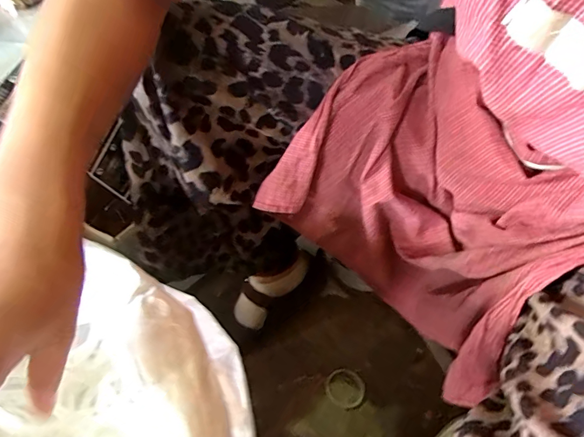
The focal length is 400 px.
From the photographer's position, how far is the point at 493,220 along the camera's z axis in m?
0.380

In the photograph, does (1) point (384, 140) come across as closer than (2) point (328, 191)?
Yes

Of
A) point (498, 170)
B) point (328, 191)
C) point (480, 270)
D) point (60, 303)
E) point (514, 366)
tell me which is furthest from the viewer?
point (328, 191)

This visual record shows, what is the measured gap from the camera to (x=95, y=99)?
267mm

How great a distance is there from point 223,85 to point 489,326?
1.103ft

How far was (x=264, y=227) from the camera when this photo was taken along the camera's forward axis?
53.0cm

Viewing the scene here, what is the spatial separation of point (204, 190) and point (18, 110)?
7.95 inches

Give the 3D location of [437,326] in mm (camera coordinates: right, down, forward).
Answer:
(183, 137, 501)

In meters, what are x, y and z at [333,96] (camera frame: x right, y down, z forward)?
(0.043, -0.125, 0.406)

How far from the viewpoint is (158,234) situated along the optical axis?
51.8 centimetres

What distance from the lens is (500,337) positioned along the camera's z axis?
354 millimetres

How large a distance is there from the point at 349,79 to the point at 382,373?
50.2cm

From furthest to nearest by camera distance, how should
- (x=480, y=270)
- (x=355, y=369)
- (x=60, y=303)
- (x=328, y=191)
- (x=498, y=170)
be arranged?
(x=355, y=369) > (x=328, y=191) > (x=480, y=270) > (x=498, y=170) > (x=60, y=303)

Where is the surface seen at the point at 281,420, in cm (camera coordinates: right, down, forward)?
(-1.7, 33.0, 64.8)

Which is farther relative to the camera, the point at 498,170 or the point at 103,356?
the point at 103,356

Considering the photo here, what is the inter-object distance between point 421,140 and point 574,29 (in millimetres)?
222

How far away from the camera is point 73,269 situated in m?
0.234

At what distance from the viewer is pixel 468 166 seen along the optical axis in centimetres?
37.8

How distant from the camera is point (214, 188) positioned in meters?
0.430

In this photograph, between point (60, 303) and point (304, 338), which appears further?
point (304, 338)

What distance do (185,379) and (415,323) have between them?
38.6 cm

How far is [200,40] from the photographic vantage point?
1.211 ft

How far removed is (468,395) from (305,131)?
320 mm
